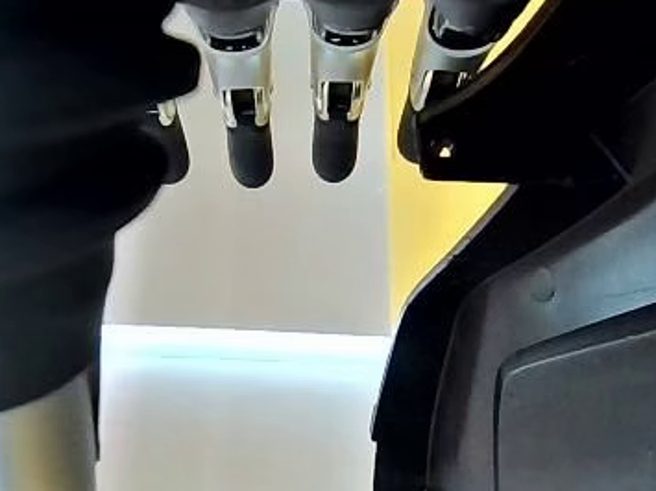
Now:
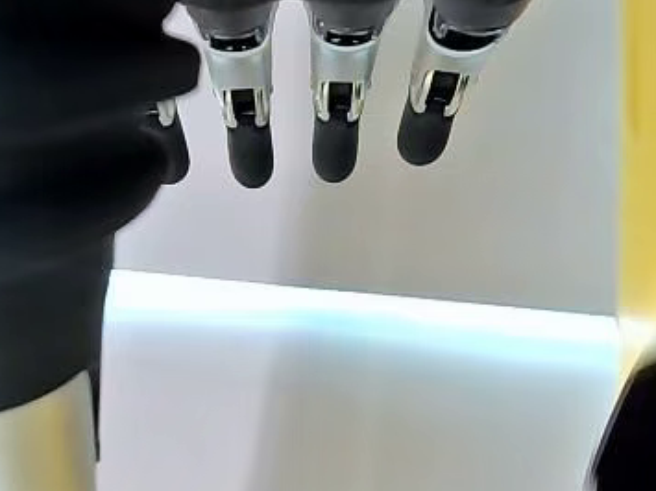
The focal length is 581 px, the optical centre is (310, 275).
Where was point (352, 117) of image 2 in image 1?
on the gripper
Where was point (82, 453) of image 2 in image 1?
on the gripper
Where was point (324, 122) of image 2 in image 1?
on the gripper
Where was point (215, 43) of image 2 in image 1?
on the gripper
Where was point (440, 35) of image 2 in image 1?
on the gripper
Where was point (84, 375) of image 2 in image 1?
on the gripper
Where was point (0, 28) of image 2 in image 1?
on the gripper
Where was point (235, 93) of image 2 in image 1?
on the gripper
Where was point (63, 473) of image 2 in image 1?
on the gripper
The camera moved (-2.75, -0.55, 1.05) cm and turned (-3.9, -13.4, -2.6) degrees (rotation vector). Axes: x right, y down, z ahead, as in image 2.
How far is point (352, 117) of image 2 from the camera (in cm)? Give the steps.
In image 1: it moves with the camera, so can't triangulate
Depth by eye ≈ 17.1 cm
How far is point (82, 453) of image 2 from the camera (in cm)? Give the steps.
In image 1: it moves with the camera, so can't triangulate
Depth by eye ≈ 7.7 cm
